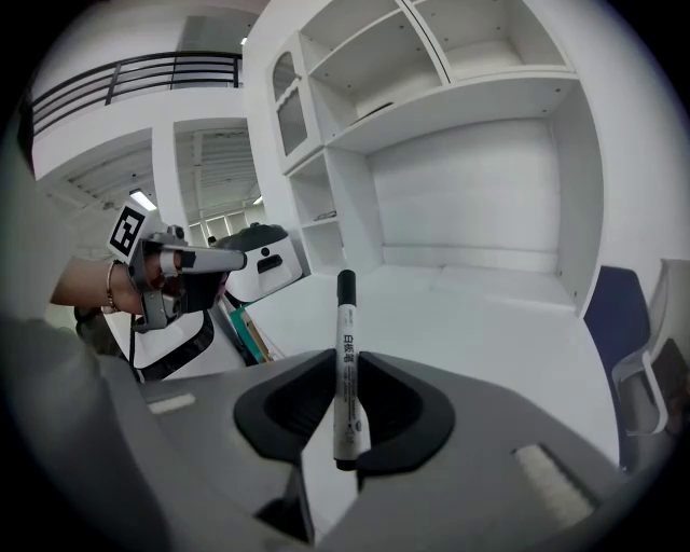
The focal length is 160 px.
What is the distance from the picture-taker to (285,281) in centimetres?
100.5

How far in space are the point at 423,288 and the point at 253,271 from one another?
0.864 metres

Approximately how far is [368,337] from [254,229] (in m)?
0.896

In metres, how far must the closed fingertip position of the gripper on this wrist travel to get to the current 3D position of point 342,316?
0.023

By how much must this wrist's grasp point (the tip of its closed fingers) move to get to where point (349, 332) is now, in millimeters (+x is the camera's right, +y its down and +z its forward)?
(8, -9, 6)

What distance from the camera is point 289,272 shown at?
103.5 centimetres

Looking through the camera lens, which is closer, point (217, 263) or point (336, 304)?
point (217, 263)

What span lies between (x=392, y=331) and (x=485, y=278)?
0.350m

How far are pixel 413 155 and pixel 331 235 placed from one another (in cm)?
54.6

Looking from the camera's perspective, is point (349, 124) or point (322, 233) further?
point (322, 233)

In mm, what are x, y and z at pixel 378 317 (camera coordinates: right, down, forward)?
(77, 117, 400)

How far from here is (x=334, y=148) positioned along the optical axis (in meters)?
0.489

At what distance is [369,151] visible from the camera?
0.578 metres

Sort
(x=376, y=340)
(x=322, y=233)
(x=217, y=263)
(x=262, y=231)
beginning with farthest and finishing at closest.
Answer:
(x=262, y=231) > (x=322, y=233) > (x=376, y=340) > (x=217, y=263)

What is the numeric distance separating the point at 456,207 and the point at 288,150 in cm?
69.9

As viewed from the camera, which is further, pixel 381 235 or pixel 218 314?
pixel 218 314

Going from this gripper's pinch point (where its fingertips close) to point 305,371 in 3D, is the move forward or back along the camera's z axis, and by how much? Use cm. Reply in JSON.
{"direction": "back", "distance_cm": 2.9}

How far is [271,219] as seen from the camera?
4.903 feet

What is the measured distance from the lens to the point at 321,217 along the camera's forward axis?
2.293 feet

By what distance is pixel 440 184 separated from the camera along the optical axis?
49.4cm

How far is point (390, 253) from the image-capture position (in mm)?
727

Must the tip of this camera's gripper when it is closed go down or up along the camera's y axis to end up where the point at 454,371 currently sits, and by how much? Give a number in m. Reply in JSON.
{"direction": "down", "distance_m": 0.110}

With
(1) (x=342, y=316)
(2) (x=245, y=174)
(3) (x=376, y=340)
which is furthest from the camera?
(2) (x=245, y=174)

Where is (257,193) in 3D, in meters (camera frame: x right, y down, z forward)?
(-2.847, -2.426, 4.380)

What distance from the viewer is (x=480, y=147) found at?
35.2cm

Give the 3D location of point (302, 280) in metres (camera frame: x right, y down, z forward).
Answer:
(-0.227, 0.046, 0.776)

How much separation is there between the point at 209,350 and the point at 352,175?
3.624 feet
